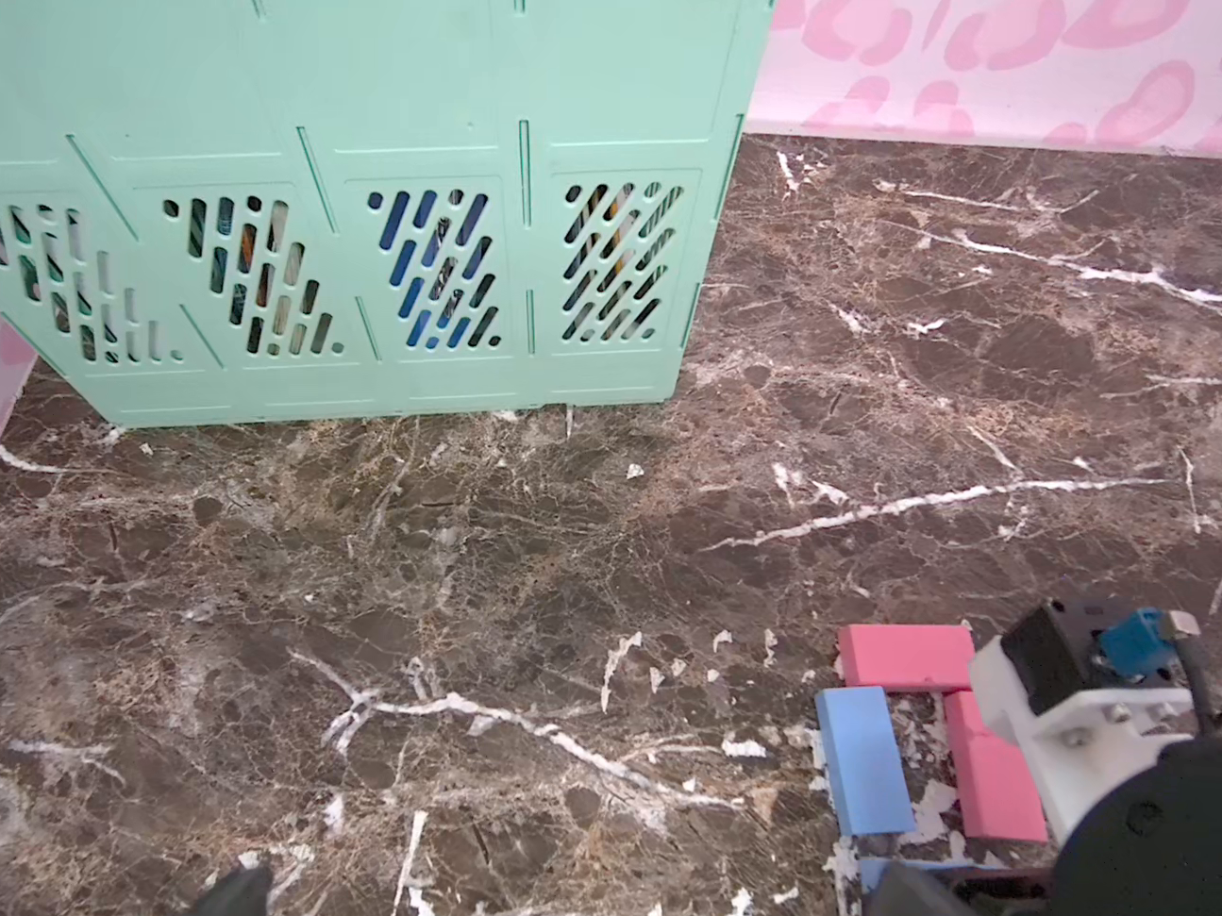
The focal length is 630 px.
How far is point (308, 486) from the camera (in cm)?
35.6
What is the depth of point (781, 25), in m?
0.445
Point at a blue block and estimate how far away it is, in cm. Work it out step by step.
Pixel: (869, 792)
Edge pixels: (827, 769), (898, 753)
Apparent size = sqrt((898 - 827)^2 + (769 - 753)^2) = 73 px
True size ≈ 3.3 cm
Depth = focal length * true size / apparent size = 630 * 3.3 / 73 = 28.5 cm
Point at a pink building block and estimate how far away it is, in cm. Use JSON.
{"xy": [1001, 808], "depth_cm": 28.1}
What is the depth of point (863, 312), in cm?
41.3
